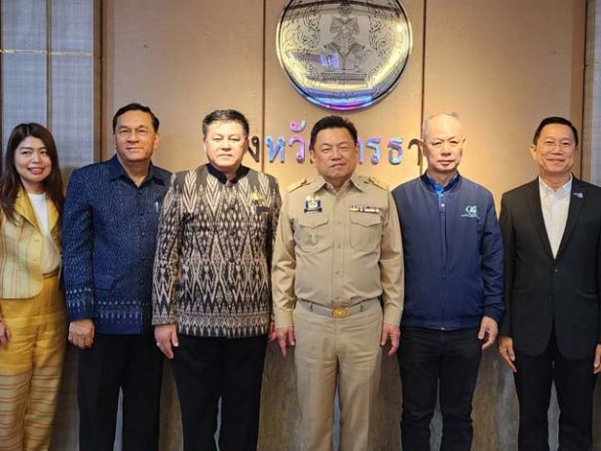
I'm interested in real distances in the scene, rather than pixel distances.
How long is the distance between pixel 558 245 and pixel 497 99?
3.15 ft

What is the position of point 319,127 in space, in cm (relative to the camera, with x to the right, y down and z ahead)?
(9, -46, 294)

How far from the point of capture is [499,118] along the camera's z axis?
3.48 metres

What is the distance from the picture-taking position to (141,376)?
3.22m

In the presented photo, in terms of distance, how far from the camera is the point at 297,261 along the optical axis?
2938 millimetres

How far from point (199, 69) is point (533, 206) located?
192 centimetres

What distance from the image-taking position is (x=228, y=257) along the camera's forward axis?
115 inches

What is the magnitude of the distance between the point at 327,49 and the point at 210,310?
1552mm

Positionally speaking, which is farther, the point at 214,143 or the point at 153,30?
the point at 153,30

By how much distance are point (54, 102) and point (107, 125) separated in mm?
295

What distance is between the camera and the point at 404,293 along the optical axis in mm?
2994

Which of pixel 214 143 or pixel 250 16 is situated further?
pixel 250 16

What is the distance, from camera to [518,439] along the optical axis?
320 centimetres

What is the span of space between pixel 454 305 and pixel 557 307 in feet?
1.60

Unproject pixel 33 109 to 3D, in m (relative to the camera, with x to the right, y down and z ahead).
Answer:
(-1.41, -0.62, 3.38)

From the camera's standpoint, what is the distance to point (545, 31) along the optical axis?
11.2 ft

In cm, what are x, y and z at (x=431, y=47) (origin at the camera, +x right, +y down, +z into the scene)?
(73, -99, 345)

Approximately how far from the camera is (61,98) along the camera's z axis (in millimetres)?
3410

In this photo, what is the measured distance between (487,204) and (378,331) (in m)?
0.80

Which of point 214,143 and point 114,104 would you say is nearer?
point 214,143

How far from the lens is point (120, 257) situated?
3.03 m
